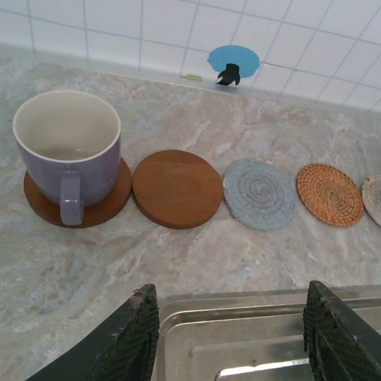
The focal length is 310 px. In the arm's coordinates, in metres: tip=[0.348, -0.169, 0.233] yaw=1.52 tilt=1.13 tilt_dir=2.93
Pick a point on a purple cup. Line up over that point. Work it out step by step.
Purple cup: pixel (65, 148)
Spot straight below the gripper: (152, 373)
Offset right in the picture ≈ -0.125 m
Offset up in the picture ≈ 0.208 m
Picture right, in the arm's axes = (cos(yaw), sin(yaw)) = (cos(1.52), sin(1.52)) = (0.051, 0.999)
Picture up, in the arm's axes = (-sin(yaw), cos(yaw)) = (-0.999, 0.051)
Move = offset right · picture right + offset up · picture up = -0.125 · (0.051, 0.999) + 0.208 · (-0.999, 0.051) = (-0.214, -0.114) m
Goal = tip + move = (0.348, -0.169) + (-0.214, -0.114) = (0.134, -0.283) m
Distance to move = √((-0.214)² + (-0.114)²) = 0.242 m
Already lined up (within 0.02 m)? 0.242 ≥ 0.02, so no
